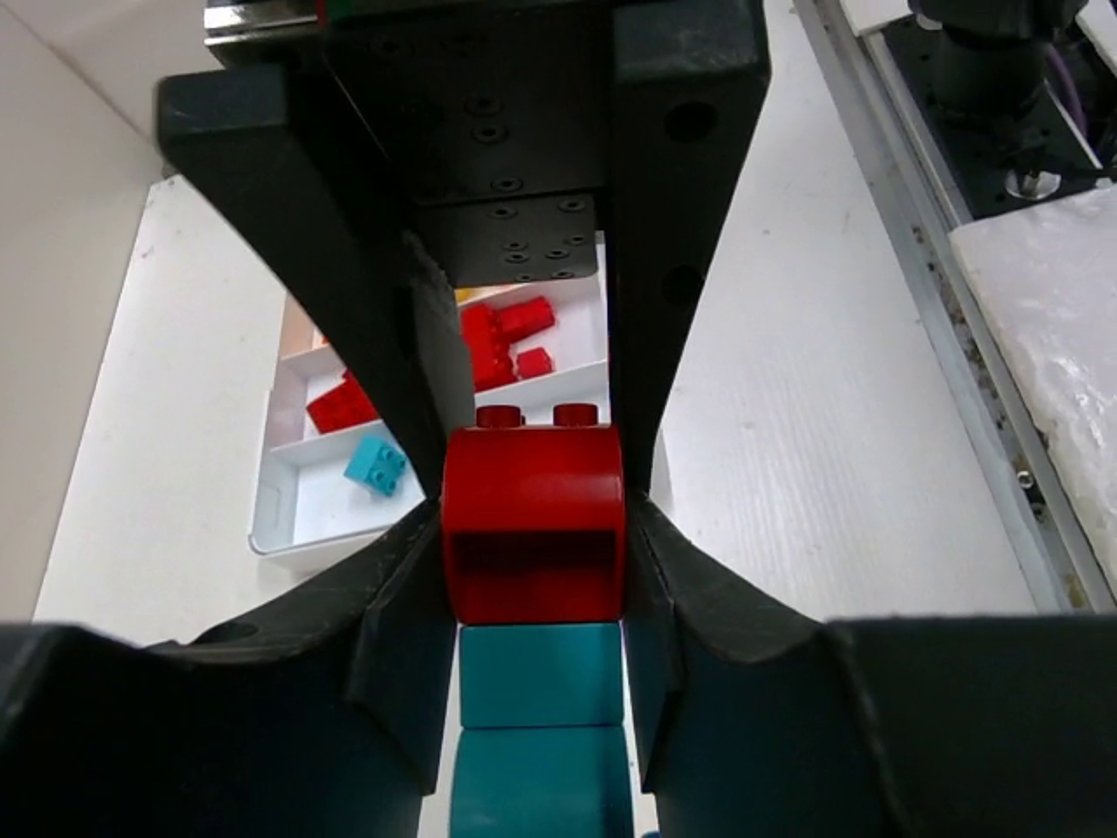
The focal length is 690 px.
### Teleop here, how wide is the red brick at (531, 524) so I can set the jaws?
3.2 cm.

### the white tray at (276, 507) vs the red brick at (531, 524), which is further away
The white tray.

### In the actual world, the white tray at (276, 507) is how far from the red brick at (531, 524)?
41.9 cm.

